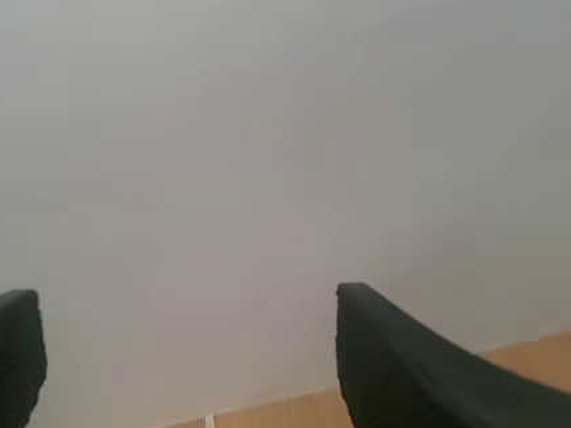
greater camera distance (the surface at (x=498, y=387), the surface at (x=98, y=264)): the surface at (x=98, y=264)
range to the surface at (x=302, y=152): 46.1cm
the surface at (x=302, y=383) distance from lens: 63.5cm
